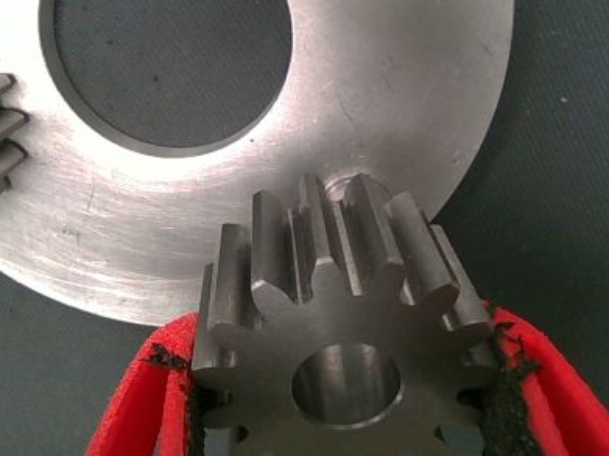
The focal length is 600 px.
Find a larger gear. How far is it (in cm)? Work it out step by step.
Pixel: (344, 329)
Edges: (196, 353), (481, 306)
Apparent span = √((481 - 196)² + (353 - 306)²) = 289 px
Actual span ≈ 3.9 cm
Depth = focal length × actual span / apparent span = 600 × 3.9 / 289 = 8.1 cm
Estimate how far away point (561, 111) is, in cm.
13.2
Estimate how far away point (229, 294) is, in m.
0.081
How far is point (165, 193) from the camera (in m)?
0.131
